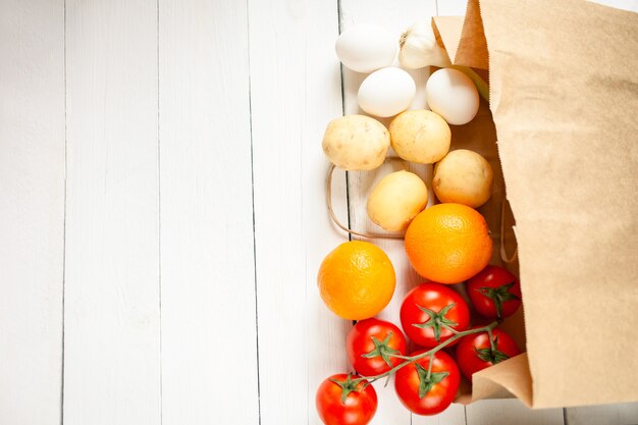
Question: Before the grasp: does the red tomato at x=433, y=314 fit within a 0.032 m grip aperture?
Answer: no

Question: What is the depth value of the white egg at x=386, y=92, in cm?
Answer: about 72.8 cm

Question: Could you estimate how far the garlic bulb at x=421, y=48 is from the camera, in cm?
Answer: about 74.3 cm

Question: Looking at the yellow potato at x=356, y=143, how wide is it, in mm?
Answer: about 53 mm

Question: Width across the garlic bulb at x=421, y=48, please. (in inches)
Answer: about 2.0 in

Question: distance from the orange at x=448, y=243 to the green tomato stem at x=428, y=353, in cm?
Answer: about 10.2 cm

